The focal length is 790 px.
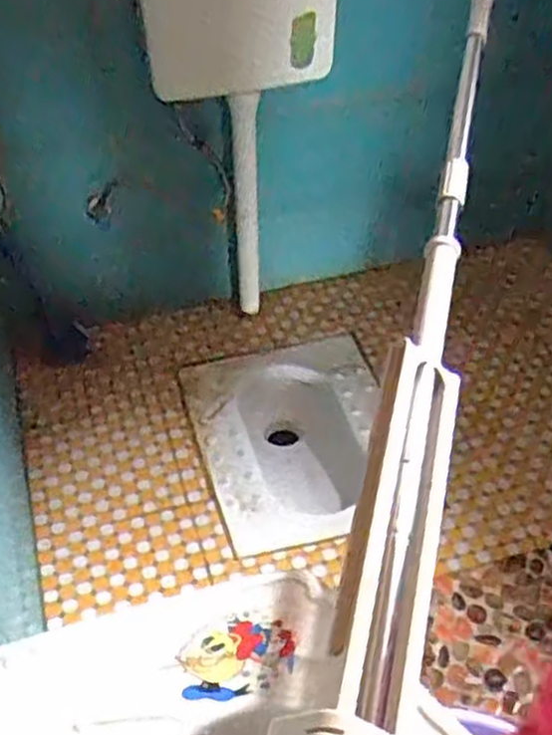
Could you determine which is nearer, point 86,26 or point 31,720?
point 31,720

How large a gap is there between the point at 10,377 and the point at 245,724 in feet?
4.478

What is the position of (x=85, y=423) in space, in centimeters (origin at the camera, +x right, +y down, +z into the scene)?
(-41.7, 12.8, 172.8)

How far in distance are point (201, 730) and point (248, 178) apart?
151.9cm

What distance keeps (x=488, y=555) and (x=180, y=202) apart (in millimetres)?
1044

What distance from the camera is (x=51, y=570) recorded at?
1.439m

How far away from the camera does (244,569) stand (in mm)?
1441

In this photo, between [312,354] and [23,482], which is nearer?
[23,482]

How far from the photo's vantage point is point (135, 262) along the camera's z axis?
2038 mm

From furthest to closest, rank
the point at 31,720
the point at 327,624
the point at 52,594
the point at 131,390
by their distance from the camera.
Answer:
1. the point at 131,390
2. the point at 52,594
3. the point at 327,624
4. the point at 31,720

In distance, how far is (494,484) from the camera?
1.609 metres

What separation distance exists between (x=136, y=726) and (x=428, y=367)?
1.157 ft

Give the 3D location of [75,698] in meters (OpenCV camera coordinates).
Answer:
(-0.133, 0.219, 0.501)

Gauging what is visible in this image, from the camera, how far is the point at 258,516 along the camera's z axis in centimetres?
153.5

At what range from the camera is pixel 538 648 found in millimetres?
1301

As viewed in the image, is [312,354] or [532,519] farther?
[312,354]

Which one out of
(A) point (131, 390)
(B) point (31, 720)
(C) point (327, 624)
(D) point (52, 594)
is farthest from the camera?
(A) point (131, 390)

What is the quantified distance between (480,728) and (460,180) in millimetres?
616

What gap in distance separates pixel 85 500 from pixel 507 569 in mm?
824

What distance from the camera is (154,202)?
6.233 feet

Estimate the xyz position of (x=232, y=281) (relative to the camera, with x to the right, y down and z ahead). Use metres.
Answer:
(-0.111, -0.210, 2.052)

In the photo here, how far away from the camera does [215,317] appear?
77.90 inches

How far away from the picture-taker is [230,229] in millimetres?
1937
